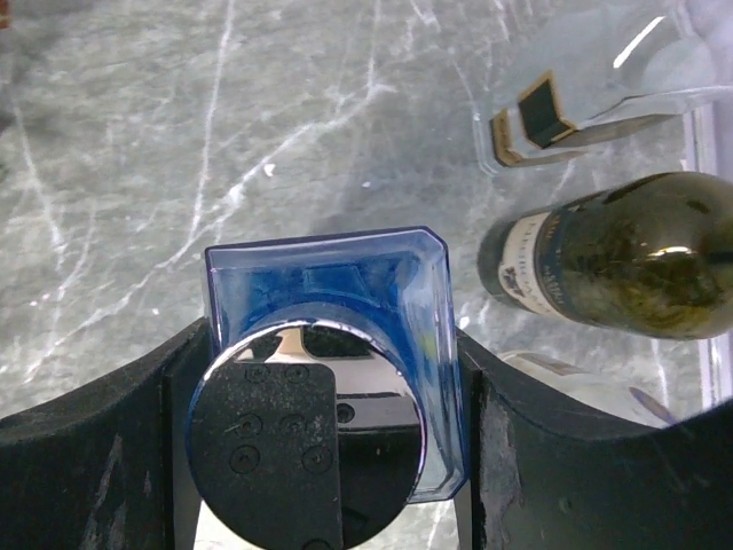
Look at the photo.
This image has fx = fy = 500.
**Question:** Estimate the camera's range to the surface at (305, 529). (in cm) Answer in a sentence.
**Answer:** The camera is separated from the surface at (305, 529) by 9.1 cm.

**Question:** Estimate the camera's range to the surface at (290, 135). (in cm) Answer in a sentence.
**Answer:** The camera is separated from the surface at (290, 135) by 38.6 cm.

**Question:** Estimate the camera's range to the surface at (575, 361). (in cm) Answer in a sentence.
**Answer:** The camera is separated from the surface at (575, 361) by 40.8 cm.

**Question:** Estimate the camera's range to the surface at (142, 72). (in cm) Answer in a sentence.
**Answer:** The camera is separated from the surface at (142, 72) by 37.7 cm.

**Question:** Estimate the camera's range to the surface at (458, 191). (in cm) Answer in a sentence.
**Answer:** The camera is separated from the surface at (458, 191) by 39.8 cm.

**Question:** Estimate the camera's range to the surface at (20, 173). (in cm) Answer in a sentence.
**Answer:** The camera is separated from the surface at (20, 173) by 37.1 cm.

